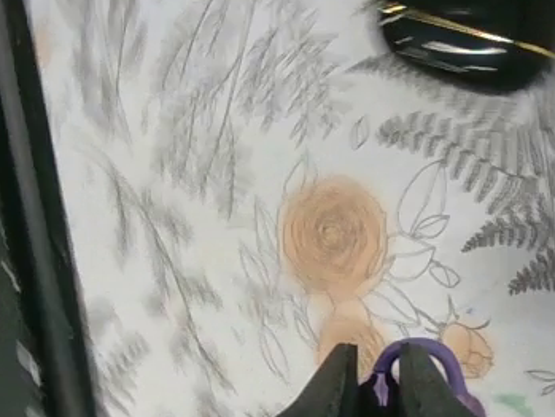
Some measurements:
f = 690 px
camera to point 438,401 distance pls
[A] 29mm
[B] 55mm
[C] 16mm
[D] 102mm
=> [D]
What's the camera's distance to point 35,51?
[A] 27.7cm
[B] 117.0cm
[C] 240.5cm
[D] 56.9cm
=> [A]
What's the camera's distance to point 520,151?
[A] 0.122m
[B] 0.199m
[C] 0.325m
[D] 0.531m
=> [B]
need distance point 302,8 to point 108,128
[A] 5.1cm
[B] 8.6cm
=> [B]
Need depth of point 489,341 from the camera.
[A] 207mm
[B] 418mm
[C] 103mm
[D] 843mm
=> [A]
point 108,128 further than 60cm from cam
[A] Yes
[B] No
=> [B]
